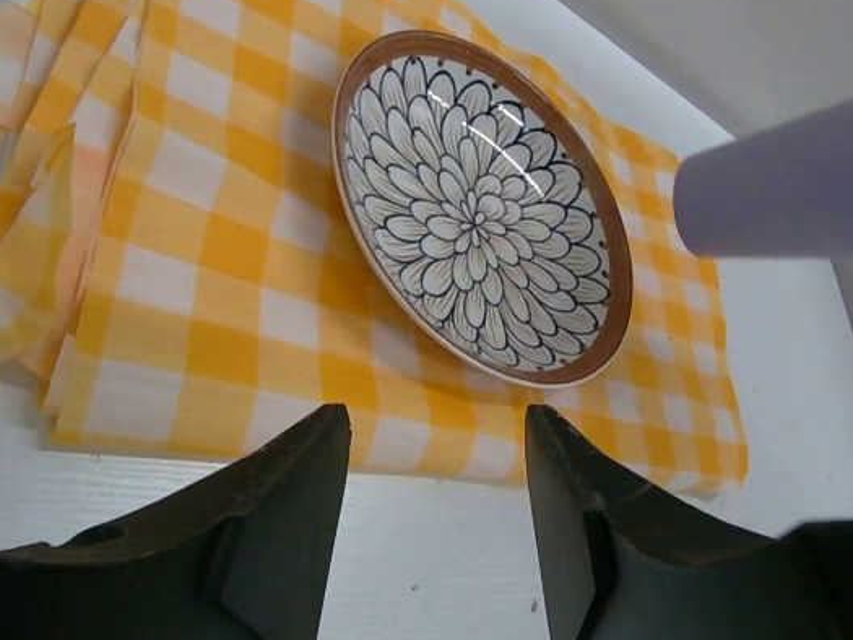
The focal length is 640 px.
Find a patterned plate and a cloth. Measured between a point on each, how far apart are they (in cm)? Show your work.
Patterned plate: at (483, 211), depth: about 36.5 cm
Cloth: at (233, 312), depth: about 24.7 cm
Offset in the image plane: about 11.9 cm
Depth offset = 36.5 - 24.7 = 11.8 cm
Distance = sqrt(offset in the image plane^2 + depth offset^2) = sqrt(11.9^2 + 11.8^2) = 16.8 cm
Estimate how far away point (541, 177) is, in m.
0.403
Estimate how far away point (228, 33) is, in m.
0.294
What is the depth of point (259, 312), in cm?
25.5
